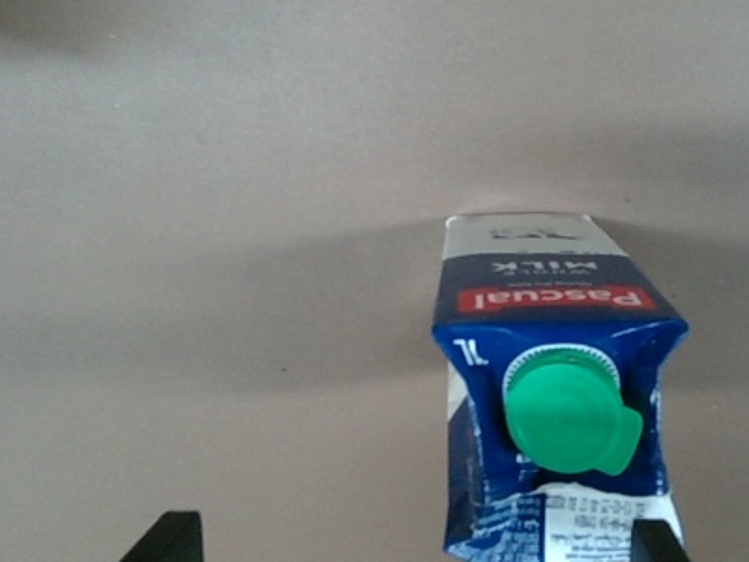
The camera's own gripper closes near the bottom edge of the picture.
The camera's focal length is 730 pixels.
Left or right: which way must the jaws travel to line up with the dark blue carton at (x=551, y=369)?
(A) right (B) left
A
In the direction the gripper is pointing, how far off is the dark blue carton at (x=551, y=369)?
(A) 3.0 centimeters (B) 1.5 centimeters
A
